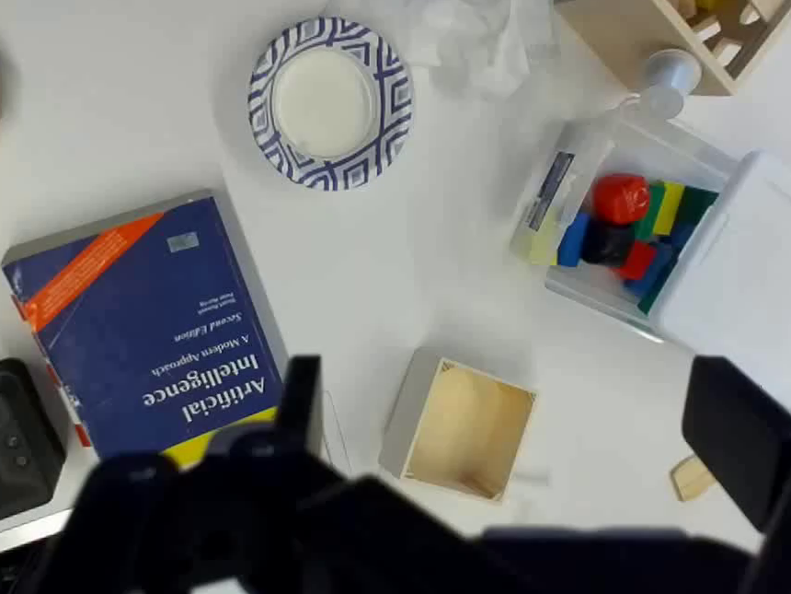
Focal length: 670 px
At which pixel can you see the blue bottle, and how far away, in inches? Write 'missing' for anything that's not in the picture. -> missing
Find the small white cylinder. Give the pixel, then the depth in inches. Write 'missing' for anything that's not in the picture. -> (671, 71), 23 inches
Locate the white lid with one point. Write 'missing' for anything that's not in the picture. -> (784, 284)
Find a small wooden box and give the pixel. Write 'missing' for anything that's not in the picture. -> (467, 426)
